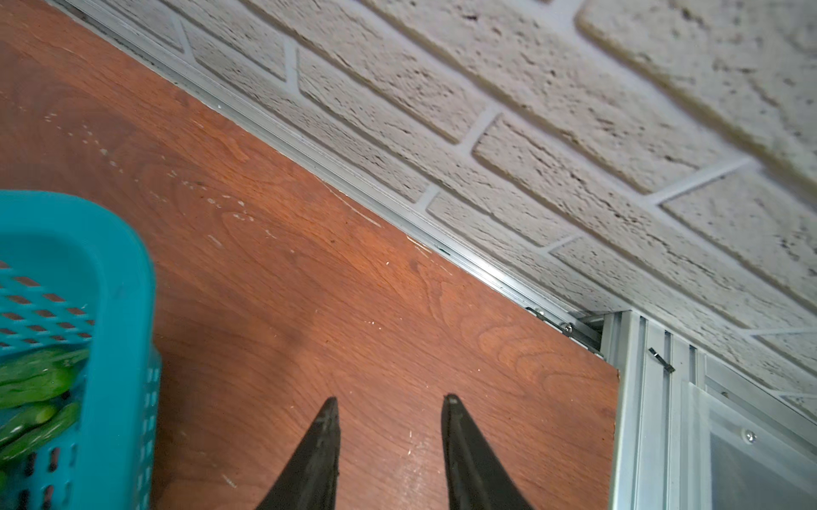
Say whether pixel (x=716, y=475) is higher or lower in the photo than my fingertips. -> lower
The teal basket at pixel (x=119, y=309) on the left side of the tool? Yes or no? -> yes
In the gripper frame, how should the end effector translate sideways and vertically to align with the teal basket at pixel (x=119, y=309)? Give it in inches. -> left 4.0 in and up 1.0 in
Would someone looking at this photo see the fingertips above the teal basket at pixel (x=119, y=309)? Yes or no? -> no
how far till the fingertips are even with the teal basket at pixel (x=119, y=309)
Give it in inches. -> 0.8 in
